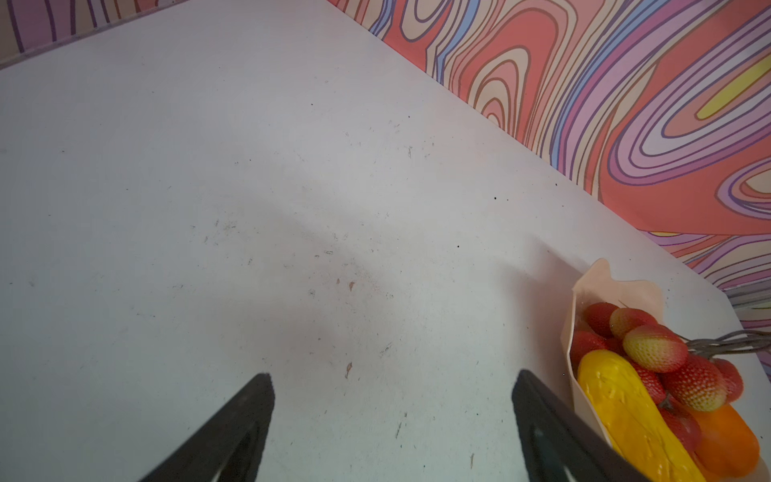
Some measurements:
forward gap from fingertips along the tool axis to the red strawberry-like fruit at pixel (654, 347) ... 9.5 cm.
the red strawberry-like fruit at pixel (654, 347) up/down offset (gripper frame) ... 8.7 cm down.
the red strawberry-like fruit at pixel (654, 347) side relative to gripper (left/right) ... Right.
